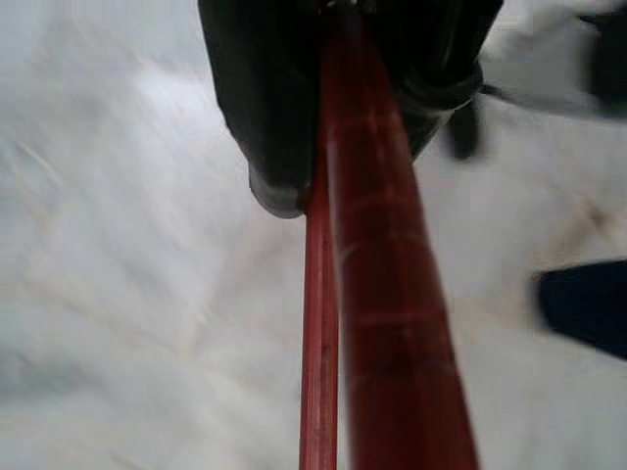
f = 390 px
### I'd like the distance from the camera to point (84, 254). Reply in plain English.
Point (84, 254) appears at a camera distance of 56.7cm.

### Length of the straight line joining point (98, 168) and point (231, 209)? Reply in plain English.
A straight line from point (98, 168) to point (231, 209) would be 20.0cm long.

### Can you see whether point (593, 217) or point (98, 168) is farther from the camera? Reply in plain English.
Of the pair point (593, 217) and point (98, 168), the one farther out is point (593, 217).

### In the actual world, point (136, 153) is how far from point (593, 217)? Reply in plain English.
Going straight from point (136, 153) to point (593, 217) covers 73.8cm.

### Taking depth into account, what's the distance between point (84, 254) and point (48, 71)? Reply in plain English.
Measured point to point, point (84, 254) and point (48, 71) are 26.0cm apart.

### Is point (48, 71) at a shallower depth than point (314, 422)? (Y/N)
N.

